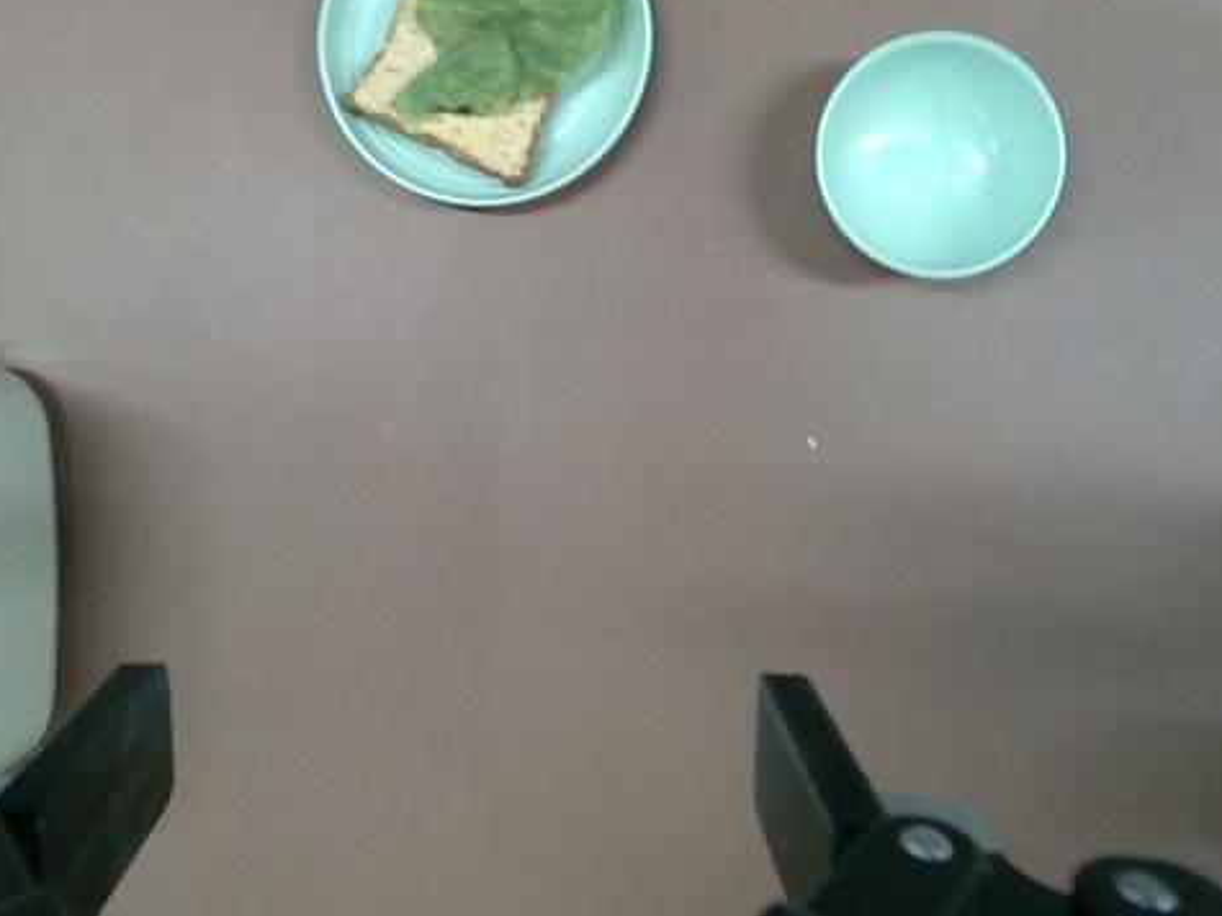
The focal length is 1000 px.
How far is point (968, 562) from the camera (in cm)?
59.5
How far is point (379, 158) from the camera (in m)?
0.601
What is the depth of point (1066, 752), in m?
0.590
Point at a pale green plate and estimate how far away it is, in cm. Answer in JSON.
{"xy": [598, 106], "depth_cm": 60.0}
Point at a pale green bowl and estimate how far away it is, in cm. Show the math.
Pixel: (940, 135)
Edge pixels: (816, 154), (1063, 154)
Size in pixels = 1063 - 816 = 247 px
True size ≈ 13.4 cm
Depth = focal length × true size / size in pixels = 1000 × 13.4 / 247 = 54.3 cm
